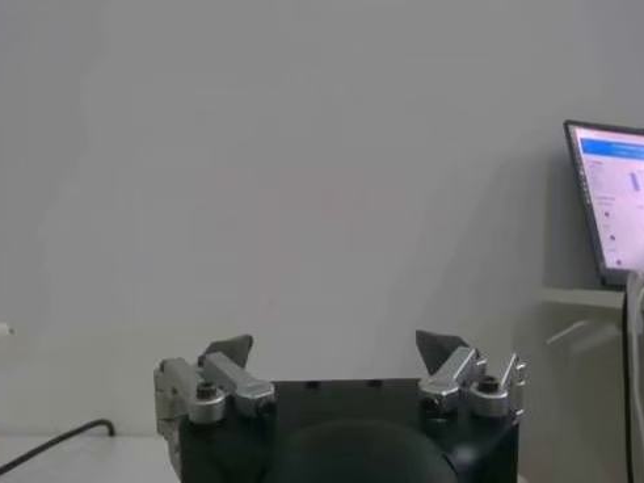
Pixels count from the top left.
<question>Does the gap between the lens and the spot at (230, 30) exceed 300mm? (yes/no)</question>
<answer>yes</answer>
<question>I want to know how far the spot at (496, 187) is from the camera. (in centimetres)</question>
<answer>65.7cm</answer>
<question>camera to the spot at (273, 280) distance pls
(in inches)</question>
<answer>23.7in</answer>
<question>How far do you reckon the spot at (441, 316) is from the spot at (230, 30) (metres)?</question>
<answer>0.507m</answer>
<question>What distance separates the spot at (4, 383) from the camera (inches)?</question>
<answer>21.7in</answer>
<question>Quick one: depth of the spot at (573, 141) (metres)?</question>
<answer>0.622m</answer>
